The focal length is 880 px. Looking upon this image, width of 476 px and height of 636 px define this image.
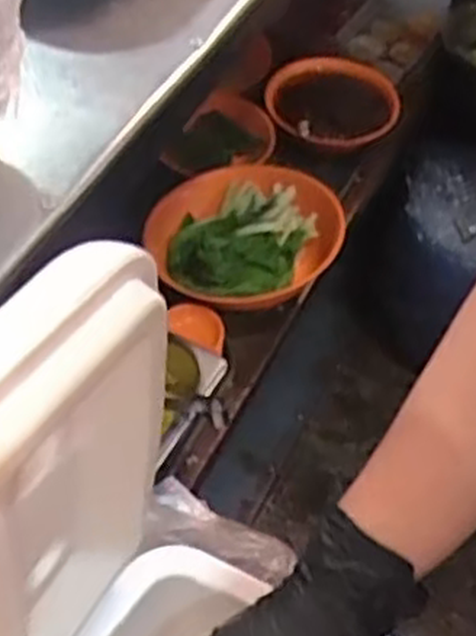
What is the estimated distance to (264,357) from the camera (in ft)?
3.22

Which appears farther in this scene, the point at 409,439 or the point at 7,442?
the point at 409,439

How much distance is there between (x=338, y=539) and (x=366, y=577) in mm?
21

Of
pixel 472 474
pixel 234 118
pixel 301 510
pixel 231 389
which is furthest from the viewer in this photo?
pixel 301 510

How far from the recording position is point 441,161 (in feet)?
4.61

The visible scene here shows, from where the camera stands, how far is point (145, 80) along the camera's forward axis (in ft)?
1.52

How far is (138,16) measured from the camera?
1.614 ft

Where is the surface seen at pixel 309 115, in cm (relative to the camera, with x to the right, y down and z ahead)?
(9.1, -25.6, 112.6)

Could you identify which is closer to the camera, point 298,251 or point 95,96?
point 95,96

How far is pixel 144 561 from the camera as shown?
1.645 feet

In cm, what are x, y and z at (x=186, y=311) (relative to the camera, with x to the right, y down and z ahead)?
(-5.4, -0.7, 94.2)

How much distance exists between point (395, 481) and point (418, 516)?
0.76 inches

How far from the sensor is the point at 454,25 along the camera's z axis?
1.29m

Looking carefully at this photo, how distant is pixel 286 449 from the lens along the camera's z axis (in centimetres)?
147.4

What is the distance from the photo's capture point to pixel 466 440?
40.7cm

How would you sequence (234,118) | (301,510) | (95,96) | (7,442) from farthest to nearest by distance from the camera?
(301,510) > (234,118) > (95,96) > (7,442)

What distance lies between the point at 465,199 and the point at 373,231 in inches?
6.79

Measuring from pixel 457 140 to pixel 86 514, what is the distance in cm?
114.1

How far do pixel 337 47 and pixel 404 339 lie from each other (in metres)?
0.57

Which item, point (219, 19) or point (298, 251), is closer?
point (219, 19)

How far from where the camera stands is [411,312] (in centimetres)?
155.9

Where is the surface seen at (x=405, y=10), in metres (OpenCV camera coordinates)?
(0.231, -0.422, 1.226)

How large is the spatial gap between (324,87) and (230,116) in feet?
0.49
